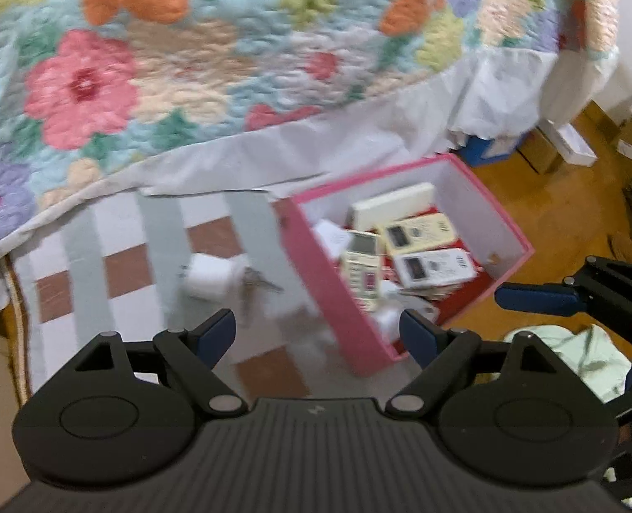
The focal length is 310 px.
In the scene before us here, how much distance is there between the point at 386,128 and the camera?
19.23 inches

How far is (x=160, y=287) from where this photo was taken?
37.4 cm

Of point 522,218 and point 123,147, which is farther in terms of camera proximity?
point 522,218

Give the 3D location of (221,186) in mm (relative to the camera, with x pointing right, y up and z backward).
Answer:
(-140, 103, -438)

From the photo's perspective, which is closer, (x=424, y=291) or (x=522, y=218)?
(x=424, y=291)

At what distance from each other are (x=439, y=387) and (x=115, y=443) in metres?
0.07

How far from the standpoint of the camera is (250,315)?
0.38 m

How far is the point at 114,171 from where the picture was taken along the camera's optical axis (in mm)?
338

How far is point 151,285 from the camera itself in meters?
0.37

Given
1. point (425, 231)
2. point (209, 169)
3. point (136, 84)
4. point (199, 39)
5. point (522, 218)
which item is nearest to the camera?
point (199, 39)

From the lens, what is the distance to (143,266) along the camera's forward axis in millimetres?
383

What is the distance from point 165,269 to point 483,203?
1.558 feet

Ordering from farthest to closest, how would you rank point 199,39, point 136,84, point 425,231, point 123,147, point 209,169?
point 425,231
point 209,169
point 123,147
point 136,84
point 199,39

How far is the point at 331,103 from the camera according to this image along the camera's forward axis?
391mm

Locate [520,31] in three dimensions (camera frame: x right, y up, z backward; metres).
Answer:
(0.398, 0.427, -0.378)

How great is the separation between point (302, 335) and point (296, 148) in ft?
0.86

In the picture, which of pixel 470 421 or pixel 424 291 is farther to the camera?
pixel 424 291

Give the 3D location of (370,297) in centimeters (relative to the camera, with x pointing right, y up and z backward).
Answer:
(6.4, -4.9, -36.5)

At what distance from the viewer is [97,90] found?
0.876ft

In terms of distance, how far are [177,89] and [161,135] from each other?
66 millimetres

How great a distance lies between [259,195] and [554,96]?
687mm

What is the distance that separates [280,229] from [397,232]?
17.1 cm

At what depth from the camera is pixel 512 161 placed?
2.230ft
